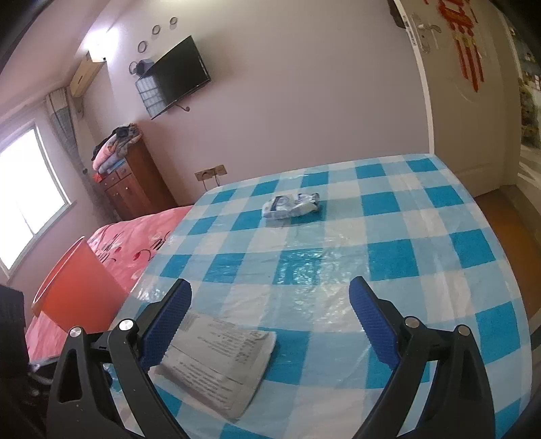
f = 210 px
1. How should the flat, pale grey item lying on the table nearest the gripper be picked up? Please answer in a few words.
Gently pinch it by an edge.
2. How far does the wrapper at x=291, y=205 lie from the point of view of this shot?
~32.3 cm
3. Is the packet at x=216, y=368 at a shallower depth than the bed at x=135, y=233? Yes or no?
Yes
4. Measure the straight-line distance from the bed at x=135, y=233 to the spot at pixel x=341, y=344.
~96.8 cm
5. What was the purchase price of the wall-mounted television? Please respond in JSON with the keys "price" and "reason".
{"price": null, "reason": "The price cannot be determined from the photo."}
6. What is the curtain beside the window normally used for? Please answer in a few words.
Blocking light and providing privacy.
